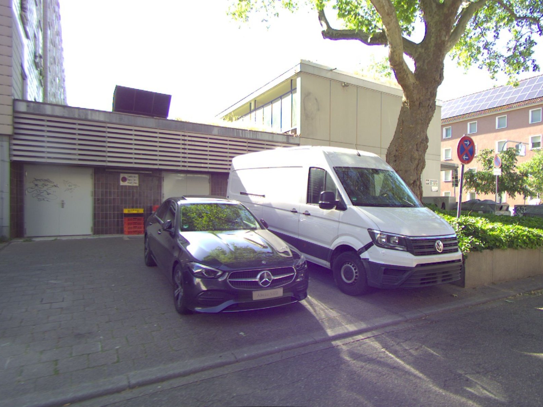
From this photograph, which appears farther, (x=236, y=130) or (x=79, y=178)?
(x=236, y=130)

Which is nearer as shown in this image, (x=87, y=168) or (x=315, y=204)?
(x=315, y=204)

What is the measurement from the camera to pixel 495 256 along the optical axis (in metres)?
6.80

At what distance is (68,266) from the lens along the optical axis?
660 cm

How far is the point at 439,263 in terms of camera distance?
515 cm

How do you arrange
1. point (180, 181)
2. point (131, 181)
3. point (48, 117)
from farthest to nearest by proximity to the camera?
1. point (180, 181)
2. point (131, 181)
3. point (48, 117)

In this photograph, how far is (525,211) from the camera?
11.3 meters

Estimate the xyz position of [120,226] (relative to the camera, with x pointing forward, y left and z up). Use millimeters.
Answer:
(11753, 5313, -763)

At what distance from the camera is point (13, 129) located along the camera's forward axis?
952cm

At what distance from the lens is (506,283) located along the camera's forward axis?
21.6ft

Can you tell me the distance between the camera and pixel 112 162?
10.8 m

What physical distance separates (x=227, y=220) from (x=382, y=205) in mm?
2959

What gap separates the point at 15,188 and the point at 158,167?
4.25 meters

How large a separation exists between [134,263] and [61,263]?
4.50ft

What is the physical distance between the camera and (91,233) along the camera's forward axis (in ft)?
37.0

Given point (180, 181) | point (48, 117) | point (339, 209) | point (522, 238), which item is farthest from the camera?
point (180, 181)

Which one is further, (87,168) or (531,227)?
(87,168)

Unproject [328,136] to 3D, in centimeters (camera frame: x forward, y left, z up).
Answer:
(1529, -259, 294)

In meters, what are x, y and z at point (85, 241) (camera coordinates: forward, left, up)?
(9.41, 5.24, -1.03)

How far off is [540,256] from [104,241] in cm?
1120

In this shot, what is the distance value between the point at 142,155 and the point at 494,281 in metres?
10.4

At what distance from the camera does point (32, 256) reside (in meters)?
7.24

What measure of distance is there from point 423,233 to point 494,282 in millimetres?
2700
